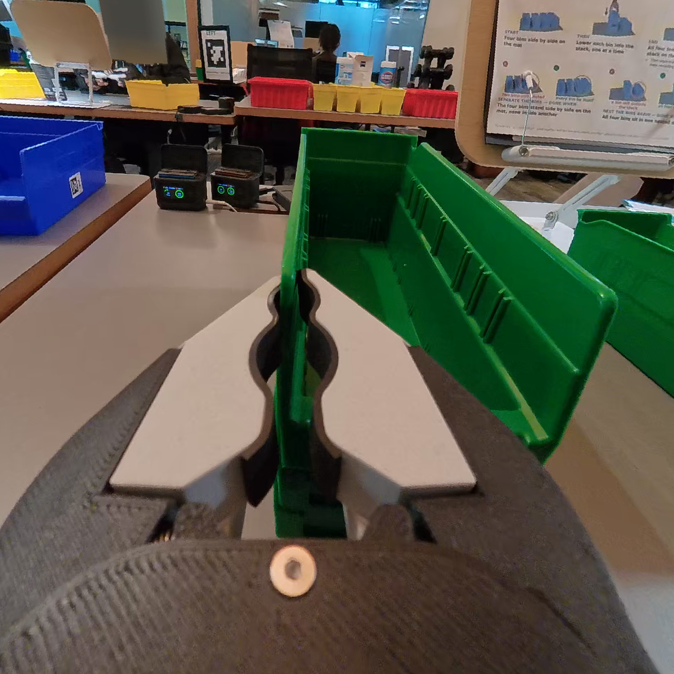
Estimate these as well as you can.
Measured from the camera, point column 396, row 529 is 0.061 metres away.
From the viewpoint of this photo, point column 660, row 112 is 0.500 metres away.
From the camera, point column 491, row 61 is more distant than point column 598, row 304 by 0.327 metres.
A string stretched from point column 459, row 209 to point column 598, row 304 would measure 0.126 metres.
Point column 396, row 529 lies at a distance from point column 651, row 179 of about 3.101 metres.
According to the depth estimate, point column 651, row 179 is 2.382 metres from the camera.
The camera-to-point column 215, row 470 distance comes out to 0.066 metres.
